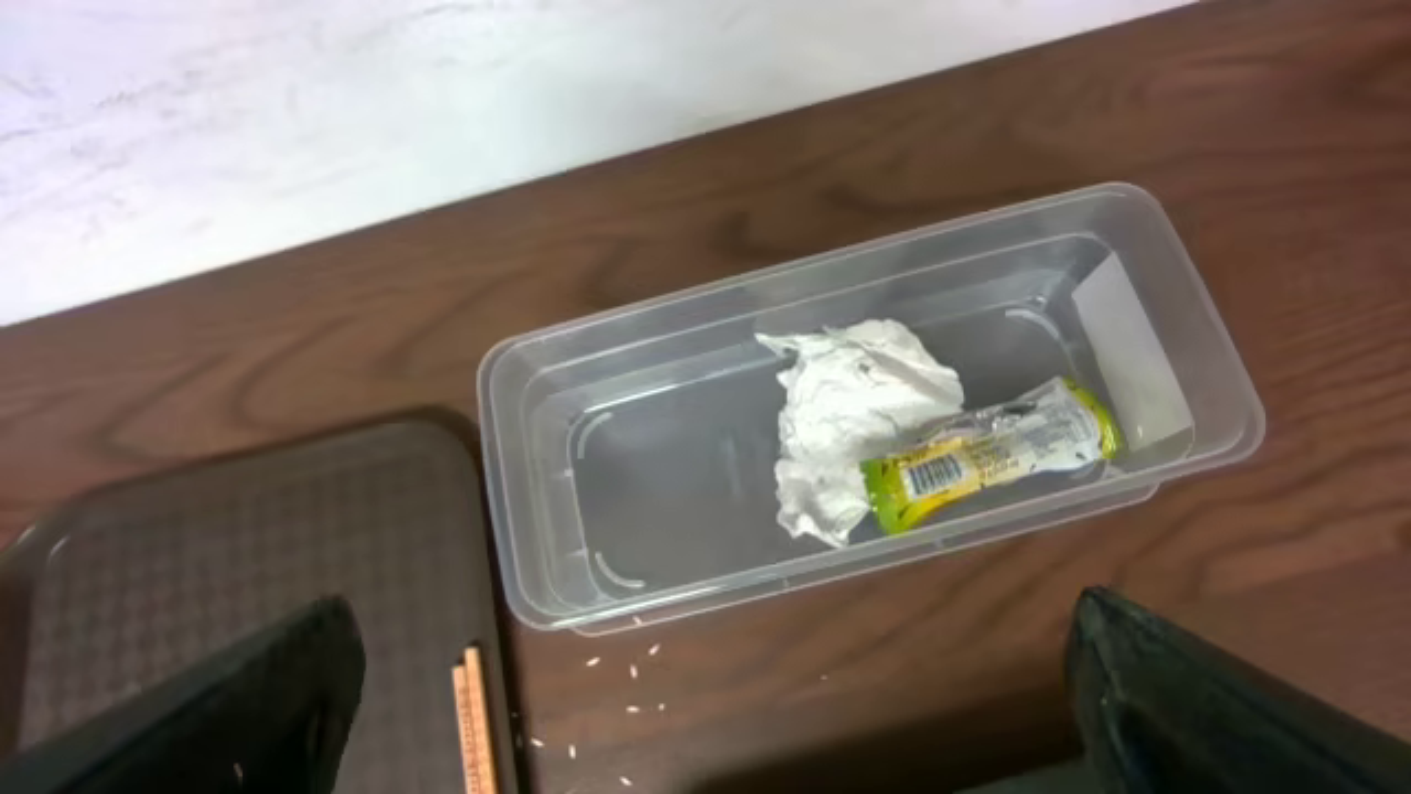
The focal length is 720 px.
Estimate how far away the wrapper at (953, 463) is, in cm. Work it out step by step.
Physical span ~ 13.4 cm
Opposite edges: (866, 495), (1105, 410)
Apparent span = sqrt((1105 - 866)**2 + (495 - 410)**2) = 254 px
Depth = focal length * physical span / apparent span = 720 * 13.4 / 254 = 38.0 cm
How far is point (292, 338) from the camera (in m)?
0.464
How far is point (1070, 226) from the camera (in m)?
0.343
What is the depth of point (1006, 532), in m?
0.379
